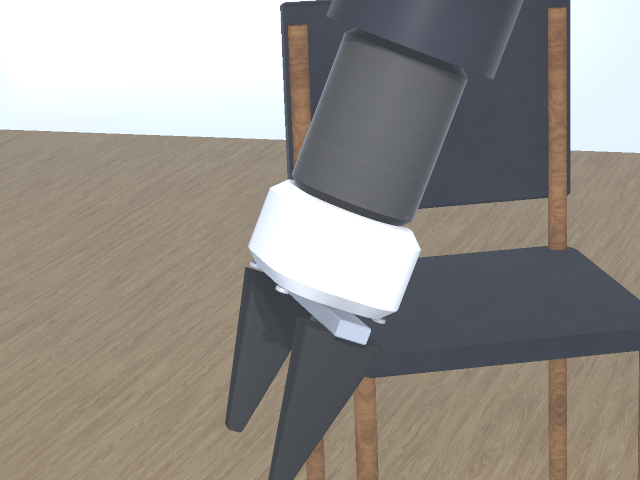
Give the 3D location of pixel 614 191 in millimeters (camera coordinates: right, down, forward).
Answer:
(790, -130, 4879)

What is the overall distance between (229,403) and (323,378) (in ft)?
0.25

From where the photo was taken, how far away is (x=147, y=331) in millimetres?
3871

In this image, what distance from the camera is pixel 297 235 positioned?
0.61m

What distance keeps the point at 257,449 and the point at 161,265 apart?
3.996 ft

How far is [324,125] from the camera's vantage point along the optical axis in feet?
2.04

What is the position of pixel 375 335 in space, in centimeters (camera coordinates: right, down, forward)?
(7.2, 12.3, 234.9)

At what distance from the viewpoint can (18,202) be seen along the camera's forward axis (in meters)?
5.01

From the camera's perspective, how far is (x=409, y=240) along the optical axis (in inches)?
24.46

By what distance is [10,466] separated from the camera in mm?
3174

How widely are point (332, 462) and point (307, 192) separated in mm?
2544

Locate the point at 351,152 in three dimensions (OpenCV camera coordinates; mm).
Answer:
(11, -30, 614)

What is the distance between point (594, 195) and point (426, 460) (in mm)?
1869

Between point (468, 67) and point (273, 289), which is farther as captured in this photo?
point (273, 289)

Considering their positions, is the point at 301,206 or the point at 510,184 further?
the point at 510,184

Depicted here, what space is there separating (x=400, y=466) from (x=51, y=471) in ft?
1.98

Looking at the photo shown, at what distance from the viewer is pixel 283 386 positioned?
3.51m

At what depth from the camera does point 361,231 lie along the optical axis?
24.03 inches

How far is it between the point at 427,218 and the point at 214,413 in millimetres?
1430

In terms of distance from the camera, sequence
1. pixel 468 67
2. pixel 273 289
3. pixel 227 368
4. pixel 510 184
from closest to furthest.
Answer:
pixel 468 67 → pixel 273 289 → pixel 510 184 → pixel 227 368

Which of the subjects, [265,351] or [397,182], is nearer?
[397,182]

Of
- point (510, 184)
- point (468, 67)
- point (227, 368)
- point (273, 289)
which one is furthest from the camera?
point (227, 368)

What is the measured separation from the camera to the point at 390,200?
2.028 ft
